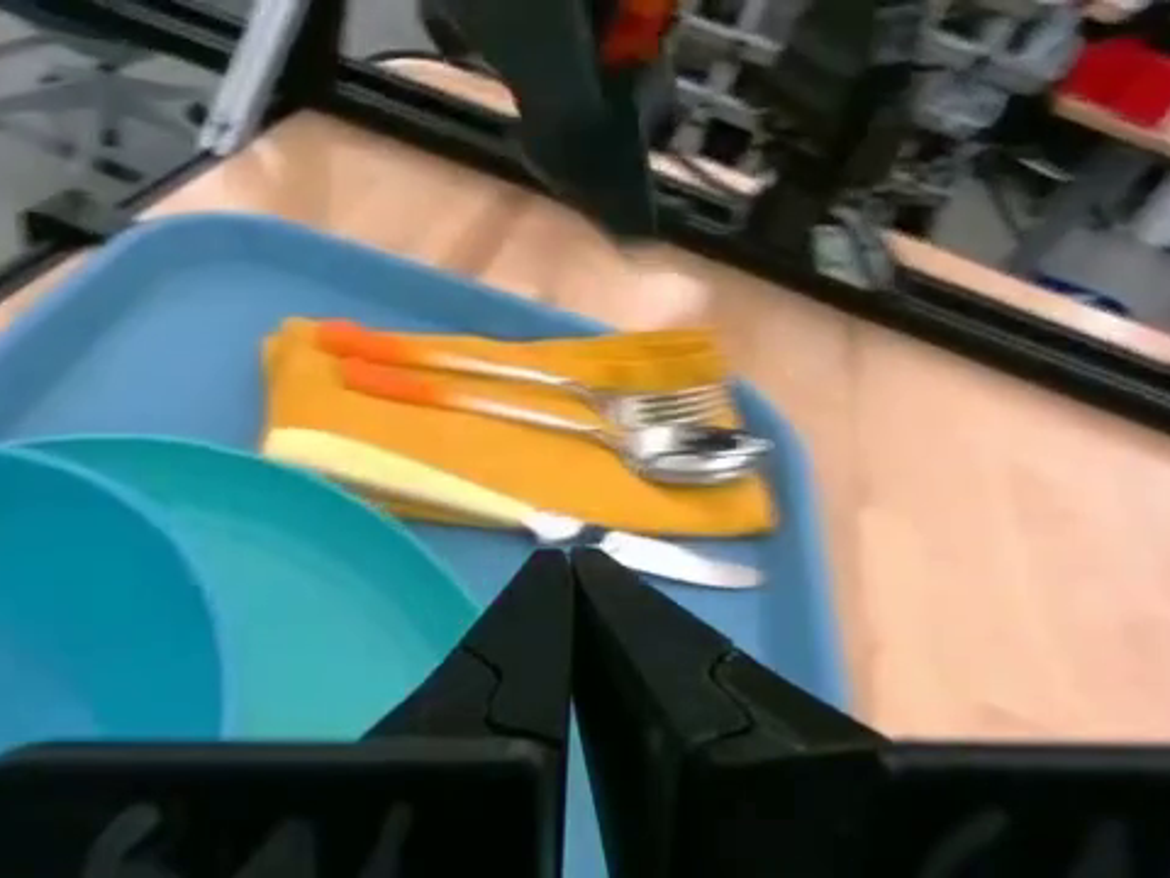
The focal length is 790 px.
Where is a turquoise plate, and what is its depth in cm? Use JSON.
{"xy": [344, 610], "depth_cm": 27.6}
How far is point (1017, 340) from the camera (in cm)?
55.9
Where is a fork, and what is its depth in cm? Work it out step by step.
Pixel: (673, 406)
Endpoints: (317, 345), (723, 414)
Size in the image = √((723 − 317)² + (414 − 345)²) = 412 px
True size ≈ 20.2 cm
Depth = focal length × true size / size in the image = 790 × 20.2 / 412 = 38.7 cm
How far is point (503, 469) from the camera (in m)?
0.349
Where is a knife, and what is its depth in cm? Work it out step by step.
Pixel: (344, 459)
Endpoints: (269, 436), (740, 587)
Size in the image = √((740 − 269)² + (587 − 436)²) = 495 px
True size ≈ 20.9 cm
Depth = focal length × true size / size in the image = 790 × 20.9 / 495 = 33.4 cm
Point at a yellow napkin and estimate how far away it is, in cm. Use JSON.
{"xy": [556, 471], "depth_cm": 35.6}
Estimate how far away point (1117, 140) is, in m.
1.928
